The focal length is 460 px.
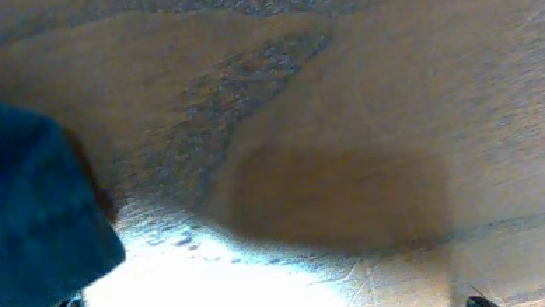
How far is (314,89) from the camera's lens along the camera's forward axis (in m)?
0.083

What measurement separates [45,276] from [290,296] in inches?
1.94

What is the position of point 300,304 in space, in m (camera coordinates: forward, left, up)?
(0.099, -0.006, -0.033)

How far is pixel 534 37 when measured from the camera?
0.083 m

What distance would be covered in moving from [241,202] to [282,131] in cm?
1.6

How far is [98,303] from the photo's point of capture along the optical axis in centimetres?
9.4

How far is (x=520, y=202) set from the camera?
94mm

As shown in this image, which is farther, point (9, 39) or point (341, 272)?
point (341, 272)

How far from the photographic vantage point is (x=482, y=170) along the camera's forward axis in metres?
0.091

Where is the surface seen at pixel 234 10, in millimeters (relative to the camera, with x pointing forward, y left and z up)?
(77, 6, 24)

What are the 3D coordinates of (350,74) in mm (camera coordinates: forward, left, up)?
(82, -14, 14)

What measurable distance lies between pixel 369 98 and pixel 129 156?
4.5cm

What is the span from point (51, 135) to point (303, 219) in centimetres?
5.0

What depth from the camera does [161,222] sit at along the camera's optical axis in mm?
89

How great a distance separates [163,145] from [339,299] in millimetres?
51

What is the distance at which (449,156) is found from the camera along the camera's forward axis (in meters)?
0.089

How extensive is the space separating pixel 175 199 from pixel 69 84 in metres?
0.028

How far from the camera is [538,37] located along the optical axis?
3.26 inches

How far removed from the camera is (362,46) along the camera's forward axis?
0.265 feet
